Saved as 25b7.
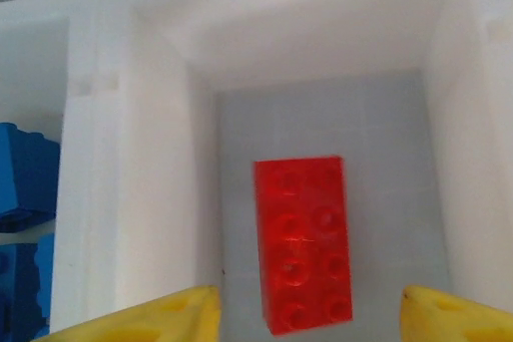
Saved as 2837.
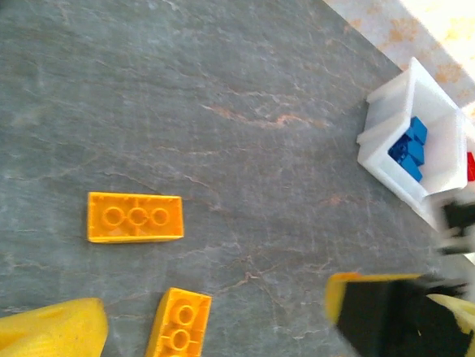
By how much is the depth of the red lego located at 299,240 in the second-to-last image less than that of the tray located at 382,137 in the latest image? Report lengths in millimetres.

262 millimeters

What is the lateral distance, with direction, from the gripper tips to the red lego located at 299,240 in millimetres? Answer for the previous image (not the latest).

4 millimeters to the left

